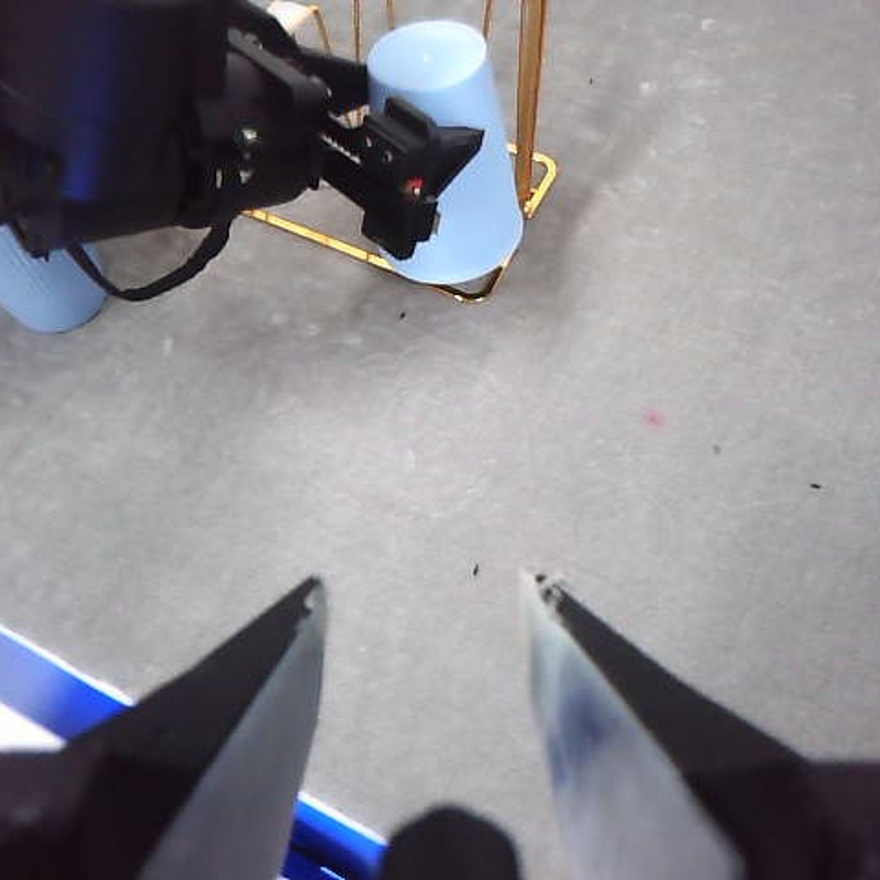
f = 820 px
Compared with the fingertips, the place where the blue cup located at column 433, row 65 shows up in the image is higher.
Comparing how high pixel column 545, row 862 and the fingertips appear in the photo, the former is lower.
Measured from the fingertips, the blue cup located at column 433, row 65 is 32 cm away.
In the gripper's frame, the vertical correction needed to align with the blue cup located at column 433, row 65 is 9 cm up.
